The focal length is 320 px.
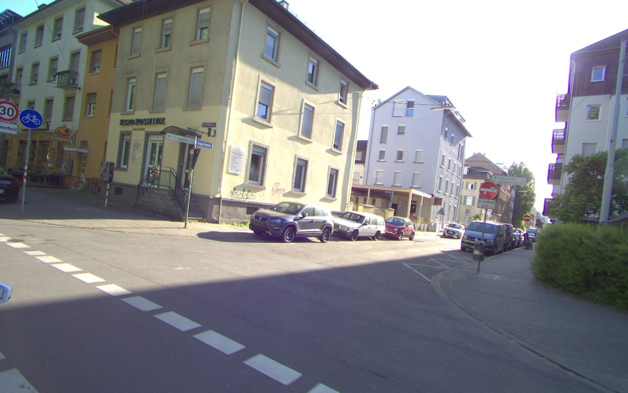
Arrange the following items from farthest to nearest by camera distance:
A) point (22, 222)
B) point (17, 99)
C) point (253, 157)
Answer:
1. point (17, 99)
2. point (253, 157)
3. point (22, 222)

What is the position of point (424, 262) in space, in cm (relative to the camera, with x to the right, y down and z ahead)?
(423, 214, 1250)

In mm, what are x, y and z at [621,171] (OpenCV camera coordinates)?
(16140, -1711, 17040)

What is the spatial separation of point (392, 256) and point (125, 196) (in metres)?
14.1

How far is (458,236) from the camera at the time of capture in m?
33.8

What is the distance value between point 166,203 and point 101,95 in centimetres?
1252

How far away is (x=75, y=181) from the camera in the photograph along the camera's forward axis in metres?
22.0

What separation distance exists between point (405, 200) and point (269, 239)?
29349 mm

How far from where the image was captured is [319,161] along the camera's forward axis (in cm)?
1962

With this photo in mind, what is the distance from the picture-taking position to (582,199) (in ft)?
58.6

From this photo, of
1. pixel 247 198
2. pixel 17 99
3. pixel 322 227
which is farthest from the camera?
pixel 17 99

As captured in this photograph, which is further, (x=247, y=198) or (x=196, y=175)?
(x=247, y=198)

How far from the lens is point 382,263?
1060 cm

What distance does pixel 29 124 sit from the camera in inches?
400

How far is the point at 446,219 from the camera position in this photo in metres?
42.9

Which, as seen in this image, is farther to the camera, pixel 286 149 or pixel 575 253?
pixel 286 149

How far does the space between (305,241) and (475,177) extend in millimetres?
57369

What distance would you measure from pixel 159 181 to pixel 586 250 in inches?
642

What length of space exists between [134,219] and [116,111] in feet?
31.3

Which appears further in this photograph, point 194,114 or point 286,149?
point 286,149

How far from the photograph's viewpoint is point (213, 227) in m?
13.3

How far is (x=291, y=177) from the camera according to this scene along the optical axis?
17740mm

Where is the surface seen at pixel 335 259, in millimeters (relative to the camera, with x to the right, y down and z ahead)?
(639, 1625, 10152)
